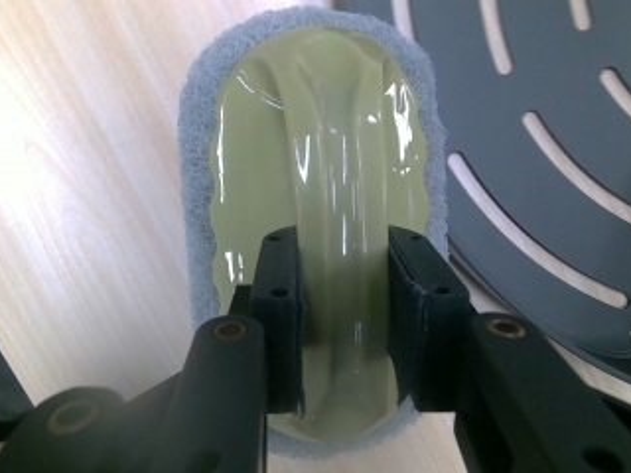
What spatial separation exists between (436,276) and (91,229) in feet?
0.617

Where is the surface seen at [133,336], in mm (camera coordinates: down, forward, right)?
(52, 220, -95)

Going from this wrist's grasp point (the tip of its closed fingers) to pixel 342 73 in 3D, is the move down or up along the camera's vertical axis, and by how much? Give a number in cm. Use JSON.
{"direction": "up", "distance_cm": 4.1}

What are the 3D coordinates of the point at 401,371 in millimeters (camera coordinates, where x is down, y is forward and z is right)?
(27, 87, 17)

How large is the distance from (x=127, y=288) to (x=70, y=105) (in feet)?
0.310

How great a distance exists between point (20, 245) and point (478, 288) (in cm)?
23.3

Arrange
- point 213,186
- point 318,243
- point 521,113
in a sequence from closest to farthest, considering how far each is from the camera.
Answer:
point 318,243 < point 213,186 < point 521,113

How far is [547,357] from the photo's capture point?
0.213ft

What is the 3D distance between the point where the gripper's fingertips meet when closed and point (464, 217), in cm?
12.1

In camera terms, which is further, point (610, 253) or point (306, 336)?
point (610, 253)

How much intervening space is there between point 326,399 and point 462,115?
16.0cm

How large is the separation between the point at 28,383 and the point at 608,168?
31.5 cm

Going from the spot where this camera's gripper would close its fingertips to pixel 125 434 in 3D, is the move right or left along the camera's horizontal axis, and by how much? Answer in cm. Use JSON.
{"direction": "left", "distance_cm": 3.1}

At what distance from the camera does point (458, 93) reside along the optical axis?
8.03 inches

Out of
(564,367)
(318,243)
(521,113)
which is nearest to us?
(564,367)

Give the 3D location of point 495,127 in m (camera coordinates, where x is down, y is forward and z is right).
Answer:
(-0.052, 0.206, 0.086)

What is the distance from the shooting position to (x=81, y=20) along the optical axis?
200mm

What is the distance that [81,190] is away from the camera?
20.9 centimetres

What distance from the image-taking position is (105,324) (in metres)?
0.219

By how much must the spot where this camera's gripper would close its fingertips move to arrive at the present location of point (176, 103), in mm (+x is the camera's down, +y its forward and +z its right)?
(-71, 92, -73)

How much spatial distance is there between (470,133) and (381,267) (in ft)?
0.460

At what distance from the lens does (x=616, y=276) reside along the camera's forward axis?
0.714ft

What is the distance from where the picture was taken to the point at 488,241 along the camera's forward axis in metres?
0.214

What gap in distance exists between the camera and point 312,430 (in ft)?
0.314

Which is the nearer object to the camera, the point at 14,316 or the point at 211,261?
the point at 211,261

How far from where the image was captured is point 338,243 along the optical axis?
0.294 feet

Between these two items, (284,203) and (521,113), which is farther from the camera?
(521,113)
